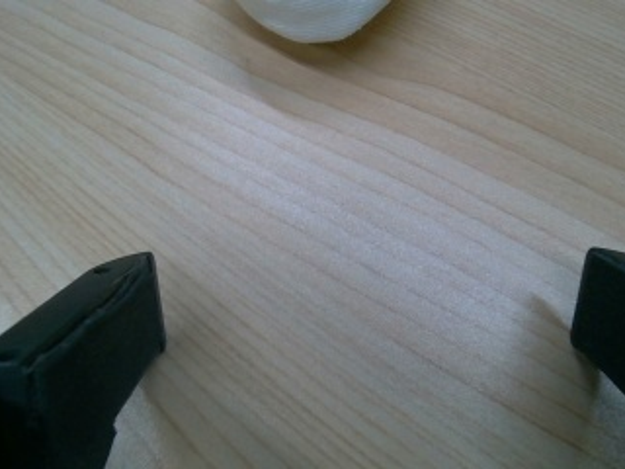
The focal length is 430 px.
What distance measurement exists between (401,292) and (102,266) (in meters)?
0.064

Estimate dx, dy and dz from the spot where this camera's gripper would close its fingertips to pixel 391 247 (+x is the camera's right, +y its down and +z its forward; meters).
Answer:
(0.006, -0.003, -0.005)

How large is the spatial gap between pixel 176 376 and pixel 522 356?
0.078m

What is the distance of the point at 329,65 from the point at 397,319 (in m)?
0.085

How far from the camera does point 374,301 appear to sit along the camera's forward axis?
10.1 cm

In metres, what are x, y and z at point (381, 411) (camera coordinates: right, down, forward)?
(0.015, 0.038, 0.090)

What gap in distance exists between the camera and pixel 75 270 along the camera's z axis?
0.108 metres

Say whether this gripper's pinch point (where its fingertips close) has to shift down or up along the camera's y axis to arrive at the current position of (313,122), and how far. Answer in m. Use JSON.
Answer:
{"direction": "up", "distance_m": 0.040}

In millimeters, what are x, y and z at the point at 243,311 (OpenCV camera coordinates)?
(-16, 18, 101)

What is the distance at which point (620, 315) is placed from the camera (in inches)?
2.80

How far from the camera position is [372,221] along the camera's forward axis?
4.35 inches

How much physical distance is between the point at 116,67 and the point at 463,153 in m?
0.113

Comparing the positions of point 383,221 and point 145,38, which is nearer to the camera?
point 383,221

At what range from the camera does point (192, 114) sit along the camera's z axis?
5.09 inches

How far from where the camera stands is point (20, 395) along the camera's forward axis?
0.052 m

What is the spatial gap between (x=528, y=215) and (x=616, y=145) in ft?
0.128

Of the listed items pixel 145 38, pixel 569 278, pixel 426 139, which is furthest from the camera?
pixel 145 38

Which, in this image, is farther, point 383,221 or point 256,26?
point 256,26

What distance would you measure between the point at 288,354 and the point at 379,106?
0.078m

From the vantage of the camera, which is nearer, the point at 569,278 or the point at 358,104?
the point at 569,278

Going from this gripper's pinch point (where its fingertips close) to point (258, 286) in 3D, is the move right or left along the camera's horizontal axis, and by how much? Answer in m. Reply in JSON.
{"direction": "left", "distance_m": 0.027}

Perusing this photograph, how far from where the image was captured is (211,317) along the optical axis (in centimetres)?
10.1

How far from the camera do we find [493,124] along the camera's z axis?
0.124 m

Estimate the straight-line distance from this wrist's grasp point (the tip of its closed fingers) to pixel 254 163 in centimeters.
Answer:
4.1

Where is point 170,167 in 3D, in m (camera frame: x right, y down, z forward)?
(-0.040, -0.019, 0.121)

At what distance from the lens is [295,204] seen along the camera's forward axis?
11.4 centimetres

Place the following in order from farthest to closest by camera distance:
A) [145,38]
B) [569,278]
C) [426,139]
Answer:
1. [145,38]
2. [426,139]
3. [569,278]
